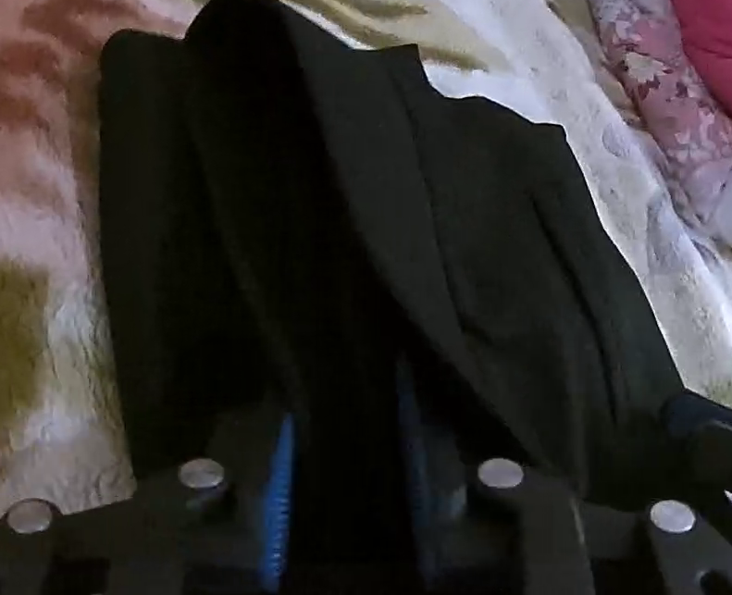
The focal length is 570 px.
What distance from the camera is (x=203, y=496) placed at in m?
0.076

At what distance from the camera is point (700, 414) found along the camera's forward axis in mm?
163

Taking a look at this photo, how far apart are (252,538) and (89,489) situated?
0.155 ft

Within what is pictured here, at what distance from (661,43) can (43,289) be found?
57.1 centimetres

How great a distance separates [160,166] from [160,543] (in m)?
0.089

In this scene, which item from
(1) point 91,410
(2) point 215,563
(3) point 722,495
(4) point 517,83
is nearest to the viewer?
(2) point 215,563

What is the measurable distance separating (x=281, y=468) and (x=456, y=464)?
0.090ft

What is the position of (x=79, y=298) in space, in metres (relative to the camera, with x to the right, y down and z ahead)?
(-0.061, 0.002, 0.111)

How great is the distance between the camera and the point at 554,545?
0.067 metres

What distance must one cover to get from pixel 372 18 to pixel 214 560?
244 millimetres

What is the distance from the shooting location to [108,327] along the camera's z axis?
113mm

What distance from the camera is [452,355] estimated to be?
0.352ft

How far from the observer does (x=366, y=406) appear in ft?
0.368

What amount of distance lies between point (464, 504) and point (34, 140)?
121 mm

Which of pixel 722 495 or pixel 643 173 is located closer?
pixel 722 495

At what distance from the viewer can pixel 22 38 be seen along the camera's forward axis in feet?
0.401

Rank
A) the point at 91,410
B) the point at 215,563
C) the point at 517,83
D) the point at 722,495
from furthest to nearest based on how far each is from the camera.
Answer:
the point at 517,83, the point at 722,495, the point at 91,410, the point at 215,563

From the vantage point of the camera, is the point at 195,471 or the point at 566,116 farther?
the point at 566,116

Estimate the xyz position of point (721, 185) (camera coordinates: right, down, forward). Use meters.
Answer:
(0.318, -0.088, 0.427)

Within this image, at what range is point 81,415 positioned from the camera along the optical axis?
0.338 ft

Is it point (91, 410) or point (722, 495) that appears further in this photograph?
point (722, 495)

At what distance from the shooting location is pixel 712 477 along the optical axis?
0.153 metres

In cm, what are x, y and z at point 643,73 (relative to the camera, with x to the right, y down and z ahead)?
(27.0, -20.5, 46.6)
